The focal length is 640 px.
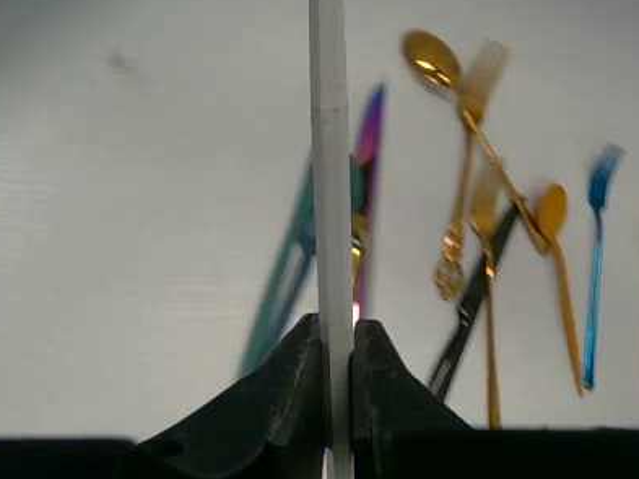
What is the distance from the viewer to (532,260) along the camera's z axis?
50.1 centimetres

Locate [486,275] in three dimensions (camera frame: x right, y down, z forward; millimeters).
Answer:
(127, 27, 474)

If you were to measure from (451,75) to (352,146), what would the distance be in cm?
10.9

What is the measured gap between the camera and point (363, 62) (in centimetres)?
45.7

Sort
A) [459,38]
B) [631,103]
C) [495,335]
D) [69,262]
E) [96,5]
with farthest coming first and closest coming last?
[631,103] → [459,38] → [495,335] → [96,5] → [69,262]

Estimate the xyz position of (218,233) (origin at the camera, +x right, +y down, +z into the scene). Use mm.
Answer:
(-60, -4, 390)

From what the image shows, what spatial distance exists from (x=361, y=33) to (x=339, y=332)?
0.38m

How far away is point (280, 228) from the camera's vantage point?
1.340 feet

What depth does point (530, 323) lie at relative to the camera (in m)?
0.49

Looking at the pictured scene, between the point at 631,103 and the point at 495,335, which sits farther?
the point at 631,103

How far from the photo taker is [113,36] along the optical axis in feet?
1.25

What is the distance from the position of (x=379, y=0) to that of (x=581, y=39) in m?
0.22

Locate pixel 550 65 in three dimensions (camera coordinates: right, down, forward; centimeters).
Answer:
(20.2, -15.2, 54.5)

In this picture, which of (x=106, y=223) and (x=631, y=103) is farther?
(x=631, y=103)

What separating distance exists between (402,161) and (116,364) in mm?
236

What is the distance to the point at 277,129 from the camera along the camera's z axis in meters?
0.42

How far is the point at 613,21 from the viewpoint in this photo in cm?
59.4

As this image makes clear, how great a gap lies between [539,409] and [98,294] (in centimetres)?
33.4

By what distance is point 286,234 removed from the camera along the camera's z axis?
0.41 metres

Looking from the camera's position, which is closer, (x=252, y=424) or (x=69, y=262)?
(x=252, y=424)

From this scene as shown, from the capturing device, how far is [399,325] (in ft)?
1.43

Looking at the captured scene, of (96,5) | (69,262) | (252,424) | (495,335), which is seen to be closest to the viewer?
(252,424)

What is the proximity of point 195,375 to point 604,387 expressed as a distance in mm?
347
